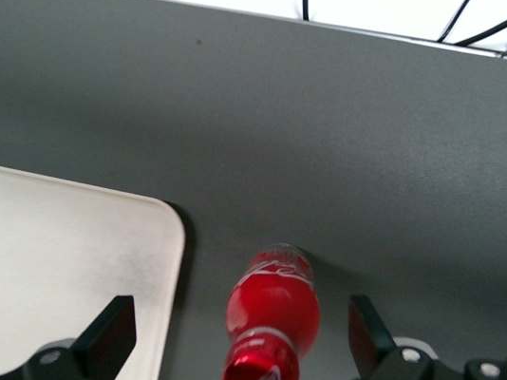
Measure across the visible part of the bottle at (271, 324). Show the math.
Actual size ≈ 4.5 cm
Edge pixels: (226, 322), (317, 328)
Size in the image = √((317 - 226)² + (328 - 322)²) = 91 px
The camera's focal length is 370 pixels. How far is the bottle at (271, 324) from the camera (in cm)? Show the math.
Depth = focal length × actual size / size in the image = 370 × 4.5 / 91 = 18.3 cm
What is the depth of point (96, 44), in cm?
32.8
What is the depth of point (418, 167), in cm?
30.2
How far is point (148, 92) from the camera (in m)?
0.323
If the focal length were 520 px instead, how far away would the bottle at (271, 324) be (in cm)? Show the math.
Depth = focal length × actual size / size in the image = 520 × 4.5 / 91 = 25.7 cm
